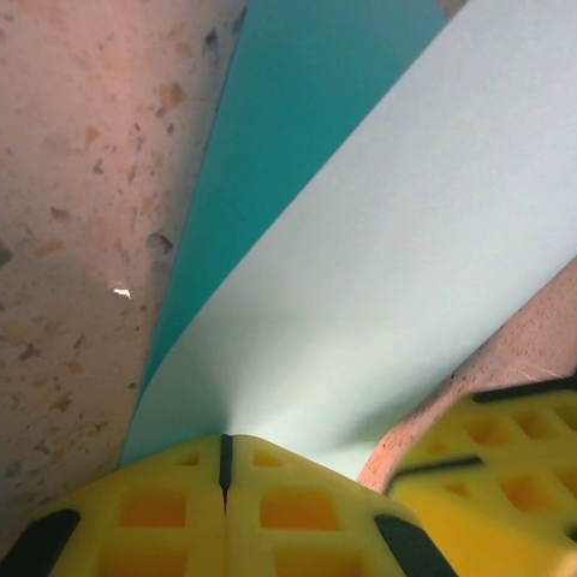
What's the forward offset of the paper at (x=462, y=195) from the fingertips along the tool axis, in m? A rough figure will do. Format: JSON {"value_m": 0.05}
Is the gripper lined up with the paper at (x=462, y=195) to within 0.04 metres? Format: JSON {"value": false}
